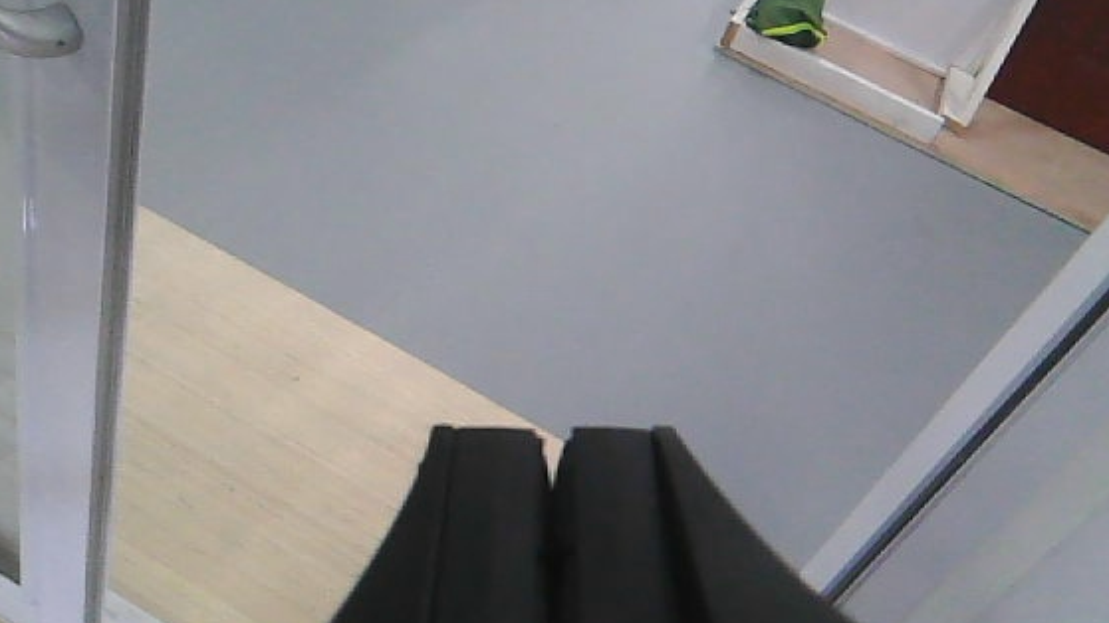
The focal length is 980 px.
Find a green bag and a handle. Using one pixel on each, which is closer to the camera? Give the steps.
Green bag: pixel (784, 12), depth ≈ 269.9 cm
Handle: pixel (30, 32), depth ≈ 58.8 cm
Depths: 58.8 < 269.9
Closer to the camera: handle
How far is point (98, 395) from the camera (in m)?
0.786
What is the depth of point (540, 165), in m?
2.045
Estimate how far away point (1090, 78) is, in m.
2.960
